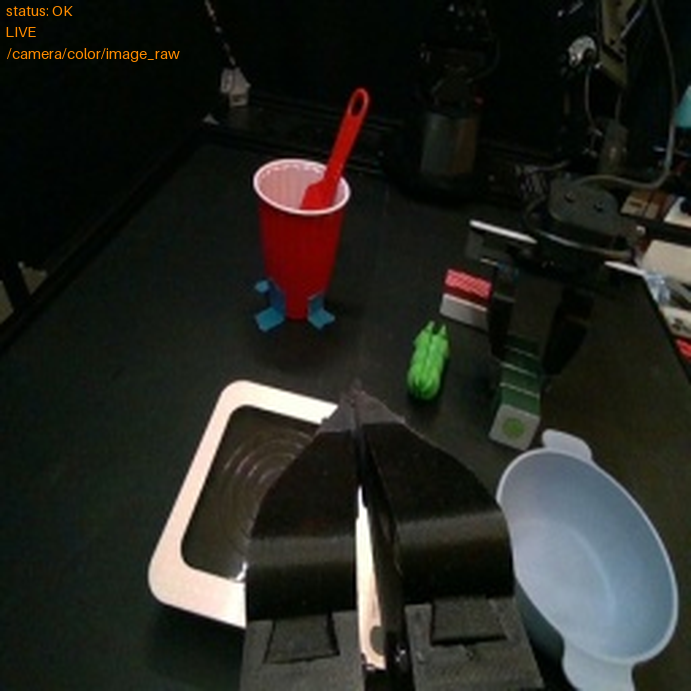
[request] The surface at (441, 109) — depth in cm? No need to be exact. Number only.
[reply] 66
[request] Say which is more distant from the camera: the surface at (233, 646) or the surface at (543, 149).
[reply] surface at (543, 149)
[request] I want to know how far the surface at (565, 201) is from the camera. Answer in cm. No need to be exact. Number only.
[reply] 36
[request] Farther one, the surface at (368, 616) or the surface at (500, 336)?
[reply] surface at (500, 336)
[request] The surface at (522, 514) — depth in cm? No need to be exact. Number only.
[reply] 36
